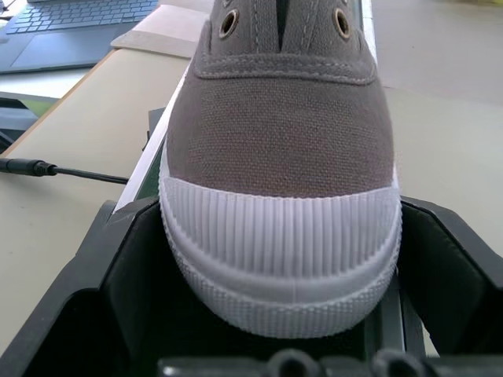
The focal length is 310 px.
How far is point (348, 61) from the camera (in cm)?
7.3
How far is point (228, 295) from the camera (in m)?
0.067
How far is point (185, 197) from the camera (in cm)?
7.1
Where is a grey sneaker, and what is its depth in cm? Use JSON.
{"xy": [280, 198], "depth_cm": 6.4}
